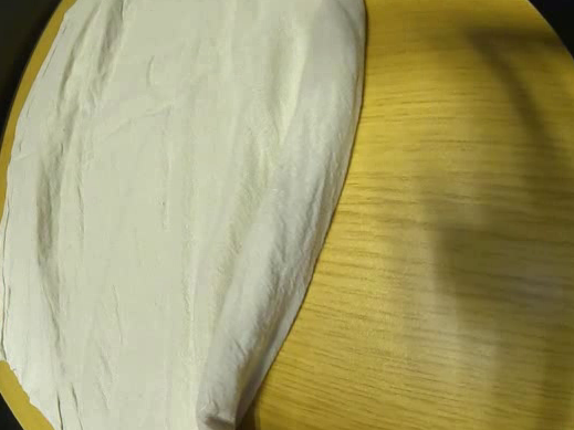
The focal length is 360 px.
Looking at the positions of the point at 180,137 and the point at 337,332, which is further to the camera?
the point at 180,137

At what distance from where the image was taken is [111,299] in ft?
0.604

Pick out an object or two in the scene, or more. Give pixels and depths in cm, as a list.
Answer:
- wooden table [457,274]: 9.5 cm

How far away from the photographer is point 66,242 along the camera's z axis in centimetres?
22.3

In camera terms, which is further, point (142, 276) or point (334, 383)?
point (142, 276)

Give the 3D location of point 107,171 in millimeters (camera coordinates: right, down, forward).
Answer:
(-110, -36, 203)

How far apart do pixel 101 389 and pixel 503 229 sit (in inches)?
9.52

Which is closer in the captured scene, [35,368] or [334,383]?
[334,383]

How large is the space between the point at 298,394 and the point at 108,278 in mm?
138

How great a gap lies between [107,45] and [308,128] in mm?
231

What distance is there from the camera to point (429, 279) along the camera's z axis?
100 mm

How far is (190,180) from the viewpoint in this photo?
15.9 cm

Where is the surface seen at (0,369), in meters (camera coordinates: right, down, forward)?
(-0.462, 0.262, 0.380)

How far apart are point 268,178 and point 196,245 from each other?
0.048m

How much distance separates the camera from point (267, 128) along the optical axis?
5.36 inches

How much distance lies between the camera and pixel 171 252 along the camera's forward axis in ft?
0.524

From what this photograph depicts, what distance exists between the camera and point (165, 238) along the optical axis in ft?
0.538

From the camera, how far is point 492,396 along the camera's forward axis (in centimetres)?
8.0
